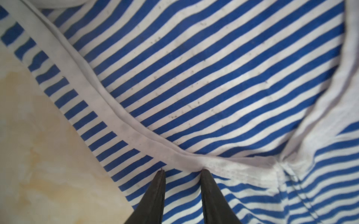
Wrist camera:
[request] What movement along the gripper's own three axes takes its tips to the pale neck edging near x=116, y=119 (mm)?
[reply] Left 46 mm, up 40 mm and forward 18 mm.
